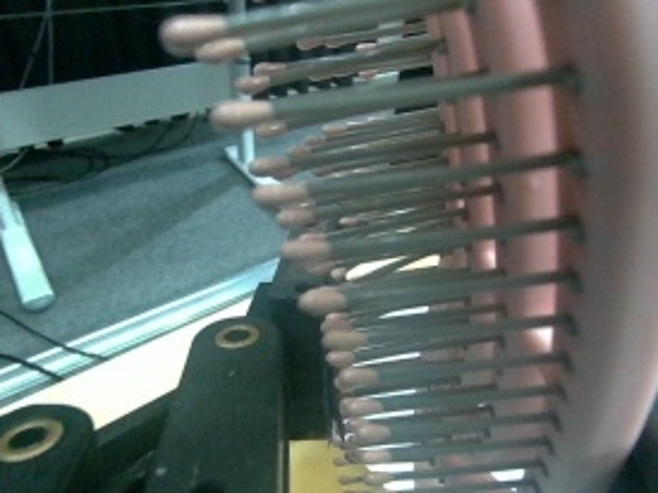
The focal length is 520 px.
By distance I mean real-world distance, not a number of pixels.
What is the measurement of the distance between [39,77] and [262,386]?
1.759m

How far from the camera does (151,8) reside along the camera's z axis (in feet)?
5.401

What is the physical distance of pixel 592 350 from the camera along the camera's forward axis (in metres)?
0.056

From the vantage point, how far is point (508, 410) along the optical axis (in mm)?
67

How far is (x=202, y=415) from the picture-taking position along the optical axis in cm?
6.4

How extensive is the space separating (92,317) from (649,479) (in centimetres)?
140.4

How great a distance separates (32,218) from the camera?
1.622 metres

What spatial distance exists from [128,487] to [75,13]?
1.739m

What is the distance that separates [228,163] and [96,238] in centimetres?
55.4

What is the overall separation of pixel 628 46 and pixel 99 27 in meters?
1.794

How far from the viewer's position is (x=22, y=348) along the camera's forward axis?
1236 millimetres

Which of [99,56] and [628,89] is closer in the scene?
[628,89]

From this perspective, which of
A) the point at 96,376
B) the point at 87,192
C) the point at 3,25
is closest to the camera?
the point at 96,376

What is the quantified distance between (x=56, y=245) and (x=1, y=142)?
0.308 m

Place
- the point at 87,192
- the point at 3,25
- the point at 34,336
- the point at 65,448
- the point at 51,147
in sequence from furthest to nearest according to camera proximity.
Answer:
the point at 51,147, the point at 87,192, the point at 3,25, the point at 34,336, the point at 65,448

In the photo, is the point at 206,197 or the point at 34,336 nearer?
the point at 34,336

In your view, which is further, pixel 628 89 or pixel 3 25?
pixel 3 25

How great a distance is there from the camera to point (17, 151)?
71.99 inches

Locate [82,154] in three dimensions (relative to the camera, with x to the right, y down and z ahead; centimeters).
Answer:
(-89.4, -33.7, 194.7)

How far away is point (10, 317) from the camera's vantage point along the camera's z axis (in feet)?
4.278

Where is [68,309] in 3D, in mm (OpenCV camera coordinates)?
(-642, 156, 1330)

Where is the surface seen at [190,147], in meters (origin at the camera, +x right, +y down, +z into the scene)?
(-0.524, -0.379, 2.014)

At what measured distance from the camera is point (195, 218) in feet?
5.402
